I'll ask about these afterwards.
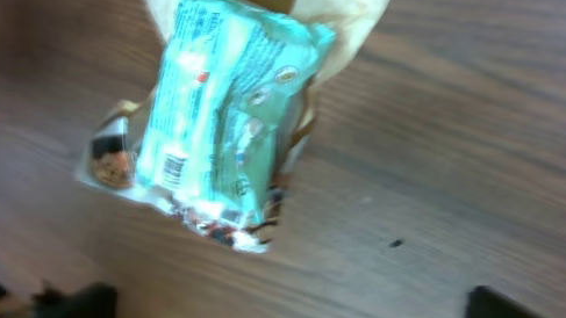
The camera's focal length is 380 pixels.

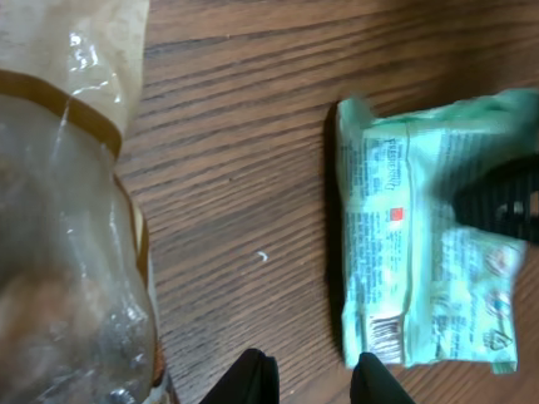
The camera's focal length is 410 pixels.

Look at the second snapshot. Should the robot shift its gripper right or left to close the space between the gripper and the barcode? Right.
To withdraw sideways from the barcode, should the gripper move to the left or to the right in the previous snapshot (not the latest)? Right.
